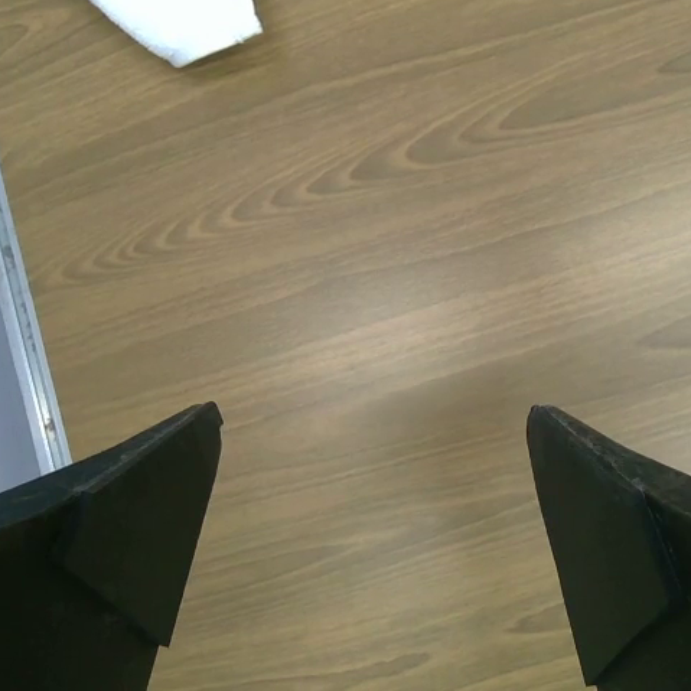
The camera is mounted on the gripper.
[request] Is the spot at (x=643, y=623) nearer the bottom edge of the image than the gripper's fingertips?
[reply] Yes.
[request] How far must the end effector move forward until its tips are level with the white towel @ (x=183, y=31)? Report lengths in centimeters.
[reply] It's 26.3 cm.
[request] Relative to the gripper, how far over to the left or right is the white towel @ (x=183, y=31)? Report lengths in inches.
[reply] Just about 4.5 in left.
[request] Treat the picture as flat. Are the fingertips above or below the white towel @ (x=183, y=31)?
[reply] The fingertips appear below the white towel @ (x=183, y=31) in the picture.
